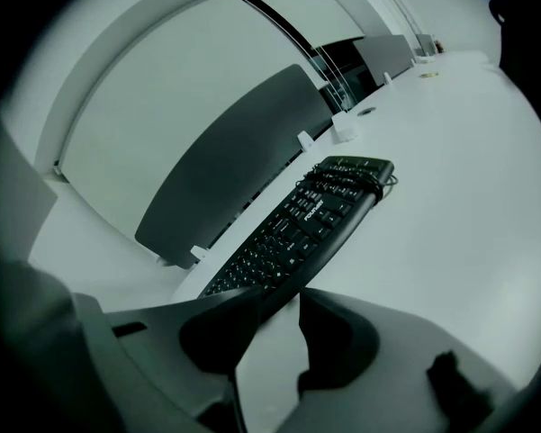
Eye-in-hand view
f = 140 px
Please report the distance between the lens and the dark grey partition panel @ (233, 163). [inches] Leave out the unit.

13.7

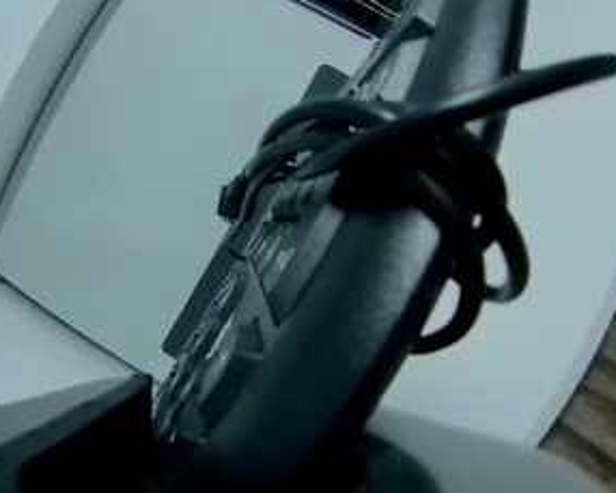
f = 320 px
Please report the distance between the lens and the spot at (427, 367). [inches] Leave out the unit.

42.4

